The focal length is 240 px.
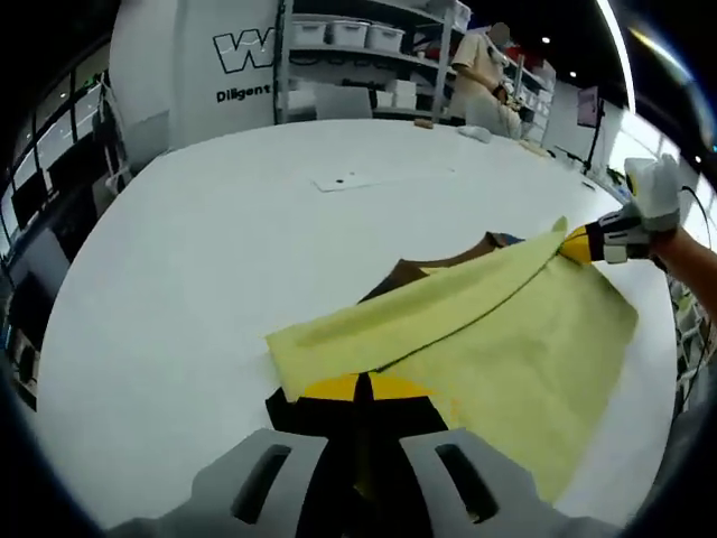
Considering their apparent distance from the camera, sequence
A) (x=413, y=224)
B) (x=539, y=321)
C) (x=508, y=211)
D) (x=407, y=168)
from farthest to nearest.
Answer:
(x=407, y=168) > (x=508, y=211) > (x=413, y=224) > (x=539, y=321)

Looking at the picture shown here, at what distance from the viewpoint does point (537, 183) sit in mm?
473

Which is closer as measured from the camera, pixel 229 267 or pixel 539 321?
pixel 539 321

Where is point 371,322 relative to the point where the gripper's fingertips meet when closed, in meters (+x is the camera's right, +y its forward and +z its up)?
(0.007, 0.015, 0.019)

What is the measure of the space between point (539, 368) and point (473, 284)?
0.086 m

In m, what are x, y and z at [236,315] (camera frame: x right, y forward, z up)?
(-0.090, 0.149, -0.033)

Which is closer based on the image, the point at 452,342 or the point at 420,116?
the point at 452,342

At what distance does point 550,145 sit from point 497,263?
16.299 feet

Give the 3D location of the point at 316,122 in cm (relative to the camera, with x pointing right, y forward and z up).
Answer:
(-16.2, 69.5, 50.2)

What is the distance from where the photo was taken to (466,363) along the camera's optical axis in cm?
12.5

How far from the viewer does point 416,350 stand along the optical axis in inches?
5.12

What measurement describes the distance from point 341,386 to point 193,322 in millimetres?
125

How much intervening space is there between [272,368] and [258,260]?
0.100m

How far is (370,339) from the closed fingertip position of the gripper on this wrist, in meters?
0.015

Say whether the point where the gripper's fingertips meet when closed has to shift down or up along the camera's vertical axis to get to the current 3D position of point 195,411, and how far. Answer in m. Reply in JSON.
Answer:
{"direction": "down", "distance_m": 0.034}

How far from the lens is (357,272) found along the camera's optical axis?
18.8 cm

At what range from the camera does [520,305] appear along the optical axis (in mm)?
162

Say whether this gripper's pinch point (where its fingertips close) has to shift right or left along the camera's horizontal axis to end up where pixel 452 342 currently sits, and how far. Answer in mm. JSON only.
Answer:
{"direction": "right", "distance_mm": 58}

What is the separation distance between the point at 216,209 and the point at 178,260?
3.83 inches

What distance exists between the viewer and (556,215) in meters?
0.333

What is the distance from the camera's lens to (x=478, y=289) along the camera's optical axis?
171mm

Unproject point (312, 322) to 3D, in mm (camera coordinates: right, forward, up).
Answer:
(-29, 131, -30)

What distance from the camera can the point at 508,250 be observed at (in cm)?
20.1

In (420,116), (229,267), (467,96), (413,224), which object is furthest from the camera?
(420,116)

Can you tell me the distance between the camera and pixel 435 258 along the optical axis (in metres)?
0.207

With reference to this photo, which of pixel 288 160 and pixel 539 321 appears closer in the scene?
pixel 539 321

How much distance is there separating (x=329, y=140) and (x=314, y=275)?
1.452 ft
